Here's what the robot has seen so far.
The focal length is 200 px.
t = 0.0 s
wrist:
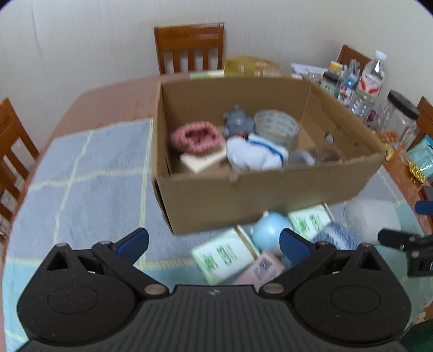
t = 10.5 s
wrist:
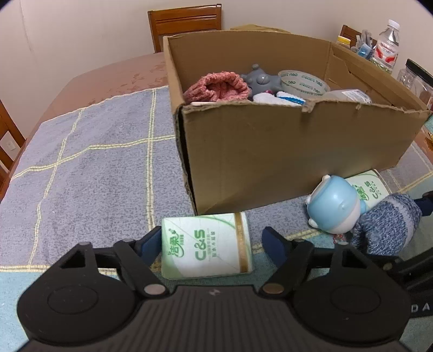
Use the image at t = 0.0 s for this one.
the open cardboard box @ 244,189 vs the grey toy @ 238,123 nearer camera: the open cardboard box
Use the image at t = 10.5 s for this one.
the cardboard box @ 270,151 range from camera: 114 millimetres
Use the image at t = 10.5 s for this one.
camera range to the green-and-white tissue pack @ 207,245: 134 millimetres
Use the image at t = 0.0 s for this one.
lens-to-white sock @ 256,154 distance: 272 millimetres
